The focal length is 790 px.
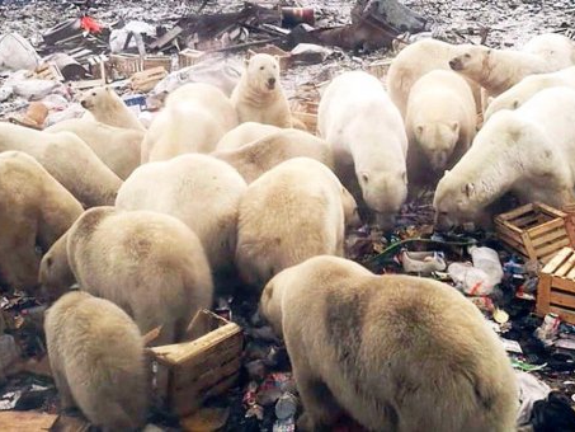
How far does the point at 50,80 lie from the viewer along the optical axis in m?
4.79

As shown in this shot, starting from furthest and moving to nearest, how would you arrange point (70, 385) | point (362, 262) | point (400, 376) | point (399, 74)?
point (399, 74)
point (362, 262)
point (70, 385)
point (400, 376)

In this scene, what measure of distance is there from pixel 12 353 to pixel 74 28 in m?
2.01

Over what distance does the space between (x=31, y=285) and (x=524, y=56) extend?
3586mm

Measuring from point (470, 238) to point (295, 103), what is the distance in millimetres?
2452

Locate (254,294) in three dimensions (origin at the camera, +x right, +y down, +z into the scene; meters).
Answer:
(-0.17, 0.41, 4.12)

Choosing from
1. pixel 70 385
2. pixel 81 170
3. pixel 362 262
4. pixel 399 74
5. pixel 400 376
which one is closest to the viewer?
pixel 400 376

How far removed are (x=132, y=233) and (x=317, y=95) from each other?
9.06 ft

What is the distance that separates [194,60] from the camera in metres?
5.11

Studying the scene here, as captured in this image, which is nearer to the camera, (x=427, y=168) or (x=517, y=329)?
(x=517, y=329)

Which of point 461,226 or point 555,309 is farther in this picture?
point 461,226

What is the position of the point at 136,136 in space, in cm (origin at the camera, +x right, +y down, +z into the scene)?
(-106, -56, 549)

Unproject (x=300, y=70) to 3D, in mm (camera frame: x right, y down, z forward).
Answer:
(87, -1008, 5475)

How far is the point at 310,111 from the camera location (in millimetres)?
6390

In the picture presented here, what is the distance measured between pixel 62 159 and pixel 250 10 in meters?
1.47

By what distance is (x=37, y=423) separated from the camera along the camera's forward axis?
337cm

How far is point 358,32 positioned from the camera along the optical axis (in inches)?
195

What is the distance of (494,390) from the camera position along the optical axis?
9.21 ft

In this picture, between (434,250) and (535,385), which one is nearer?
(535,385)

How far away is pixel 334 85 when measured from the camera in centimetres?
567

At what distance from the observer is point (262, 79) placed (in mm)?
5423

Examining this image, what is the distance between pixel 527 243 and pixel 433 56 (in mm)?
2246

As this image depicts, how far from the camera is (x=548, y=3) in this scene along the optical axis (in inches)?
190
